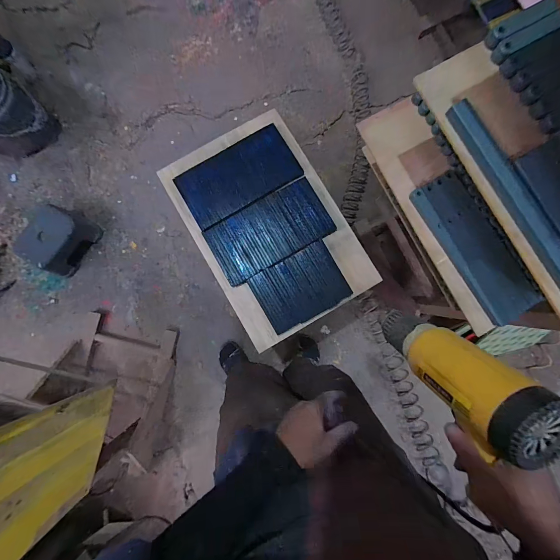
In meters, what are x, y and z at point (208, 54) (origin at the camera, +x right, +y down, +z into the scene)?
(-0.362, -1.140, 1.448)

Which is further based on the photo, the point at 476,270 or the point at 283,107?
the point at 283,107

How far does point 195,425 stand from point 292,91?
1.677 m

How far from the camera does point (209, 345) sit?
4.414 ft

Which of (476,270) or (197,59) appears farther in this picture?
(197,59)

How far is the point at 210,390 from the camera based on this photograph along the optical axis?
1352 millimetres

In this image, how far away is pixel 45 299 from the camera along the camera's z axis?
51.81 inches

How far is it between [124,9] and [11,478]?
6.613ft

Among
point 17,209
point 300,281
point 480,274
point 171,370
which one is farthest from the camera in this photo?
point 17,209

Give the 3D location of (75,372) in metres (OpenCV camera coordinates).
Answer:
(-0.889, 0.401, 1.248)

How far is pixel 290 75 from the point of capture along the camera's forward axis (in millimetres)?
1518

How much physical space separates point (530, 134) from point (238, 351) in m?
1.162

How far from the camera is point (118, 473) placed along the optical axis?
1263mm

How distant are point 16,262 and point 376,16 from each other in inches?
88.63

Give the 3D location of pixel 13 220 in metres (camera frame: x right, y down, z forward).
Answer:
(-1.306, -0.292, 1.407)

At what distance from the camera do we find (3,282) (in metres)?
1.381

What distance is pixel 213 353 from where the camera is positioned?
134.2 cm

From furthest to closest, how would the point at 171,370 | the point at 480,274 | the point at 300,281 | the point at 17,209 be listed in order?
the point at 17,209 → the point at 171,370 → the point at 300,281 → the point at 480,274

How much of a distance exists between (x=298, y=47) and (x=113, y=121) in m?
1.025

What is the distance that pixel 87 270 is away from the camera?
138.0 cm

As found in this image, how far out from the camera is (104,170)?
4.722 feet

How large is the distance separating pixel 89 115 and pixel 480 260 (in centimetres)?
184.3
